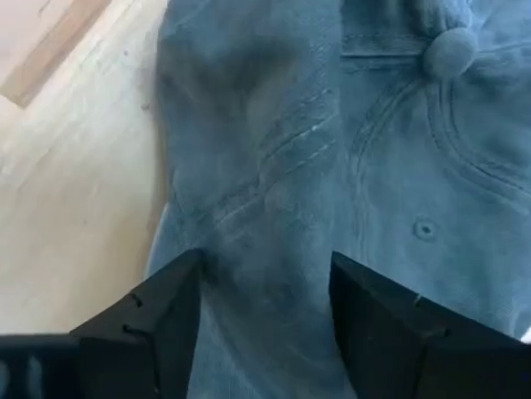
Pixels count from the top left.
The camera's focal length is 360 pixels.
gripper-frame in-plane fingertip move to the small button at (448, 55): right by 2.3 inches / up by 2.4 inches
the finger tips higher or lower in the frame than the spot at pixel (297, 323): higher
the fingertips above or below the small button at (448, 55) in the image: below
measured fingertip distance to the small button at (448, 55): 3.4 inches
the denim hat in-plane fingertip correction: right by 1.6 inches / up by 1.6 inches
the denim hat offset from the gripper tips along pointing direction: 1.3 inches
